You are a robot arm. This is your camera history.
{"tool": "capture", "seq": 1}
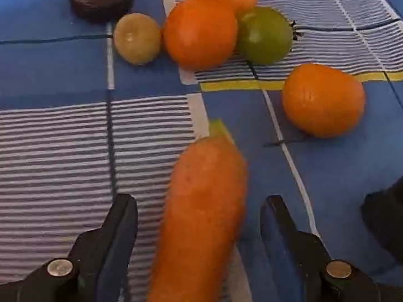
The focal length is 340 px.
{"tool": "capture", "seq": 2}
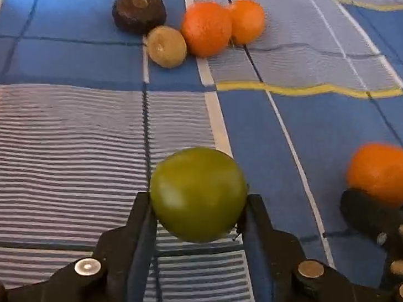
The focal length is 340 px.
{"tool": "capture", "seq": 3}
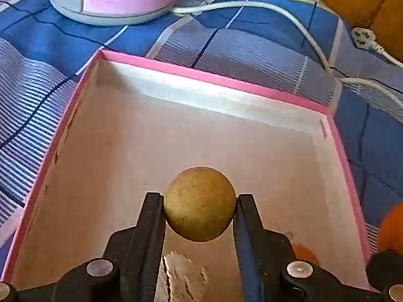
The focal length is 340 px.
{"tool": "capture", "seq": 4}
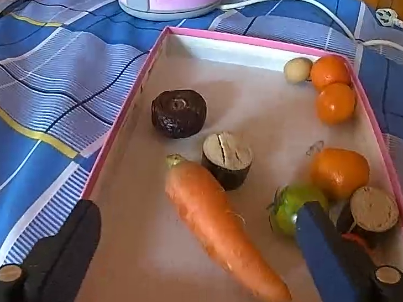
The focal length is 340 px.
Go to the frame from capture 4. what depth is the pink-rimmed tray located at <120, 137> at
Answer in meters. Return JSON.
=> {"estimate_m": 0.225}
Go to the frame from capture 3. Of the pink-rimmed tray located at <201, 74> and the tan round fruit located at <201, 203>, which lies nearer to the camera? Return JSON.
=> {"estimate": "tan round fruit"}
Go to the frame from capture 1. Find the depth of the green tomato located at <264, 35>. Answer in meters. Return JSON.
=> {"estimate_m": 0.170}
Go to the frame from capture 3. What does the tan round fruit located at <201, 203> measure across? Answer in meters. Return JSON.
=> {"estimate_m": 0.024}
